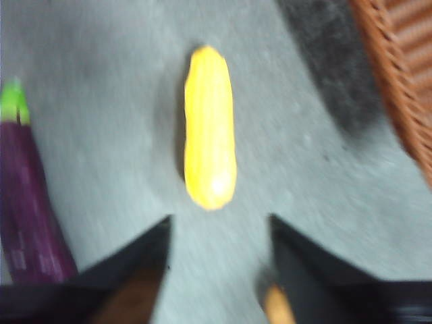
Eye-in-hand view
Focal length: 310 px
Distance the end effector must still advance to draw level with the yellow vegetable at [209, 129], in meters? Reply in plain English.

About 0.122 metres, forward only.

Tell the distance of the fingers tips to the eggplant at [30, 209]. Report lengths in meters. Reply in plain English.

About 0.158 metres straight-line.

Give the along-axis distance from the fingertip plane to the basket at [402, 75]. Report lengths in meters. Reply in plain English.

I'd say 0.149 metres.

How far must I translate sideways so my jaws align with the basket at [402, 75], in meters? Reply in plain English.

0.150 metres to the right to line up with the basket at [402, 75].

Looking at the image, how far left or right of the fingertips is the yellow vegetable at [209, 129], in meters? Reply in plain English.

About 0.009 metres to the left, I think.

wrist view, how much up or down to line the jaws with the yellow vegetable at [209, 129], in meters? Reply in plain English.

Looks like 0.011 metres up.

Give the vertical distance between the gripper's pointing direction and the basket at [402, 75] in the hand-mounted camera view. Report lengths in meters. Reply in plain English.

Just 0.050 metres up.

